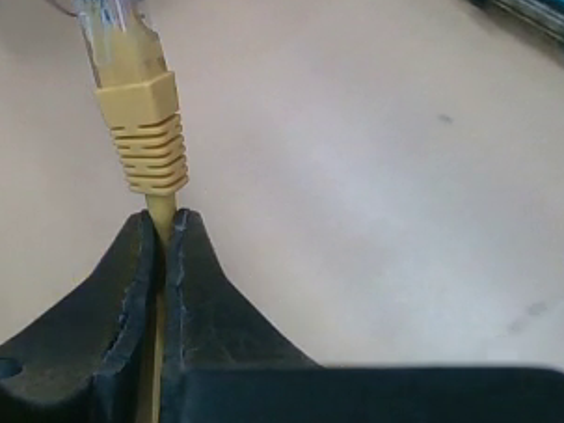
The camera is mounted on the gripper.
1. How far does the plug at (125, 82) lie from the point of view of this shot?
Approx. 12.8 cm.
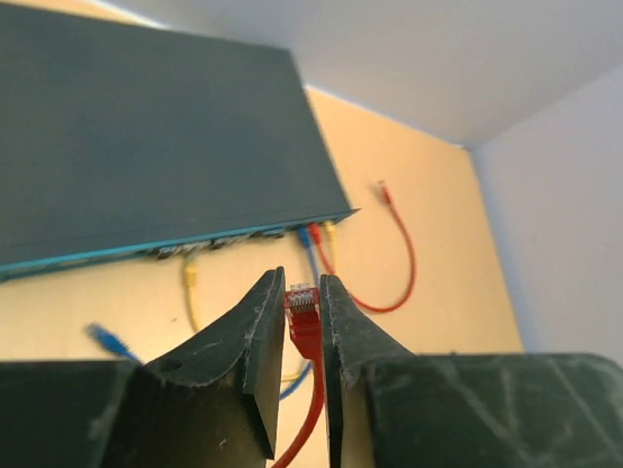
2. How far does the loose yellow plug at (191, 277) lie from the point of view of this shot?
Approx. 50.2 cm.
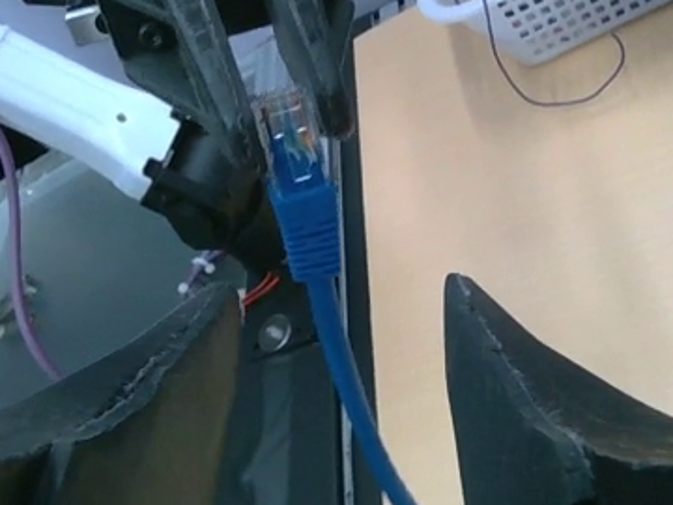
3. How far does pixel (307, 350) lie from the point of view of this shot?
Approx. 54.8 cm.
